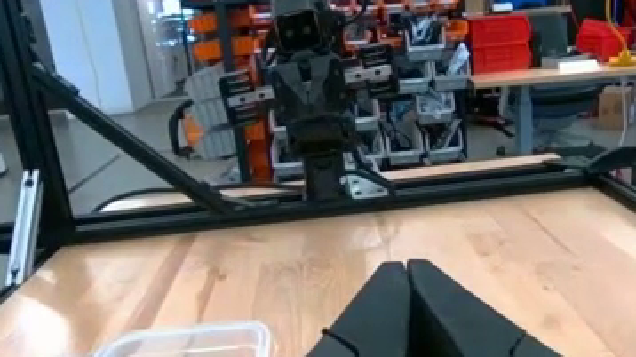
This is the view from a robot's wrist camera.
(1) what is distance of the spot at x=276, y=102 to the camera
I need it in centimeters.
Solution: 61.5 cm
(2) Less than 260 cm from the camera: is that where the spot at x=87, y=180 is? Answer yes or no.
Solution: no
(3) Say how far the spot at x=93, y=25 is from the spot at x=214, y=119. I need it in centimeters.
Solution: 300.2 cm
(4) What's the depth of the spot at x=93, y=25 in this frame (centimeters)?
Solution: 545.3 cm
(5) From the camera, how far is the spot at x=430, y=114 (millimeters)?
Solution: 2421 mm
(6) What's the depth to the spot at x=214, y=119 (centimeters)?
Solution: 312.1 cm
